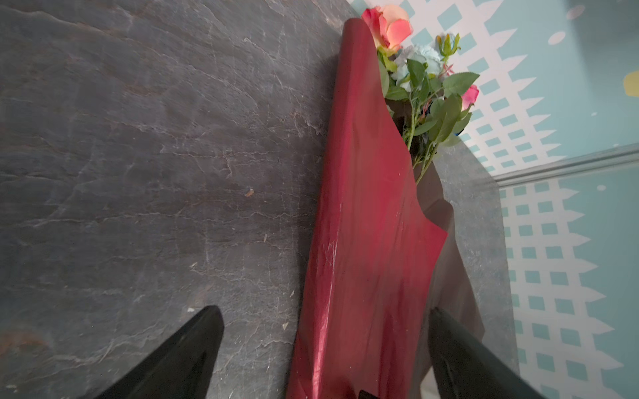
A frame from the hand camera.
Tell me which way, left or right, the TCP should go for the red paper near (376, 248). Easy: right.
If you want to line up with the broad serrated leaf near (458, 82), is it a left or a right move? My answer: right.
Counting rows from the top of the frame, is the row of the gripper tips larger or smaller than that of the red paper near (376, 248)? The row number is larger for the gripper tips.
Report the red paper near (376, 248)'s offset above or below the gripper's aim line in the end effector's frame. Go 7.9 cm down.
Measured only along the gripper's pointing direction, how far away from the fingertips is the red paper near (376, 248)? Looks like 13.8 cm.
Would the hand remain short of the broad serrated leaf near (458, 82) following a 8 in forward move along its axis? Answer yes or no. yes
